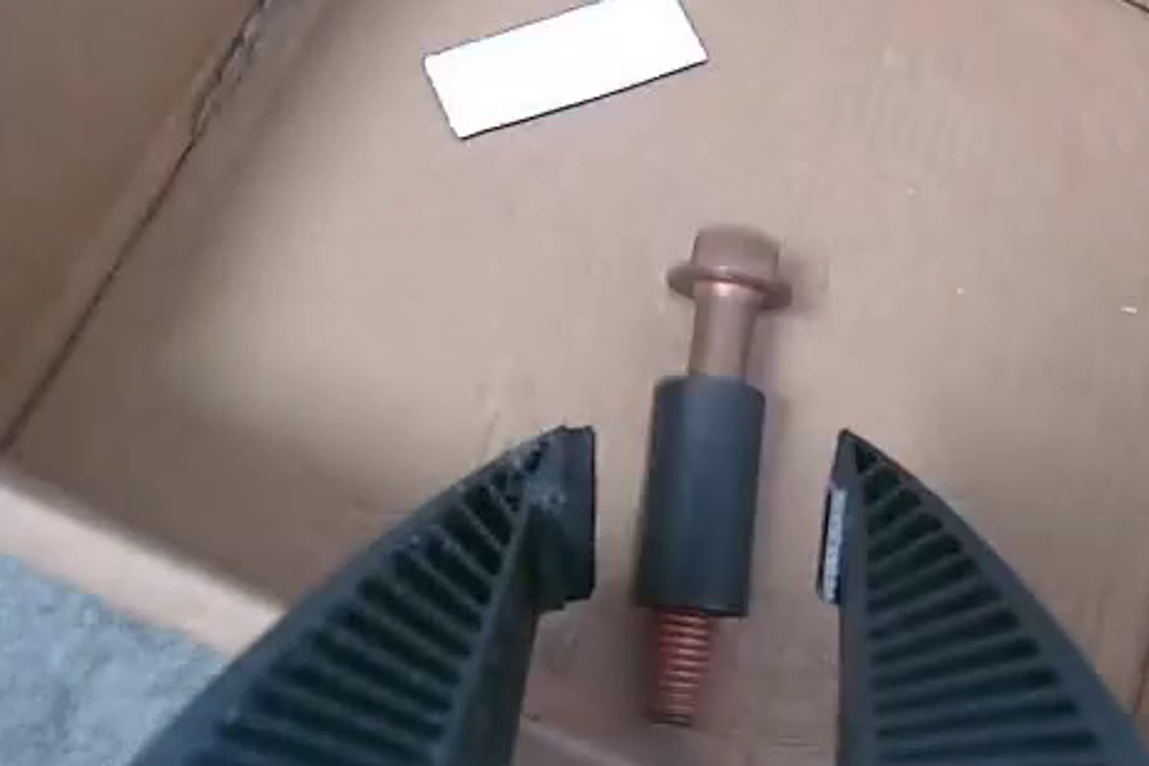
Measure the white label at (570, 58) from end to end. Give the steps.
Real size: about 5.1 cm
Edge pixels: (438, 100), (690, 22)
Size in pixels = sqrt((690 - 438)^2 + (100 - 22)^2) = 264 px
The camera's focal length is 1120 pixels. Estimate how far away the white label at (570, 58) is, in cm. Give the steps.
Depth = focal length * real size / size in pixels = 1120 * 5.1 / 264 = 21.6 cm
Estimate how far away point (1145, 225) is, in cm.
22.3
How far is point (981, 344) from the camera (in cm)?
20.7
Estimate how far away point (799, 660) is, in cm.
18.0
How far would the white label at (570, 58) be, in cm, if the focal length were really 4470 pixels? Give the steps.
Depth = focal length * real size / size in pixels = 4470 * 5.1 / 264 = 86.4 cm
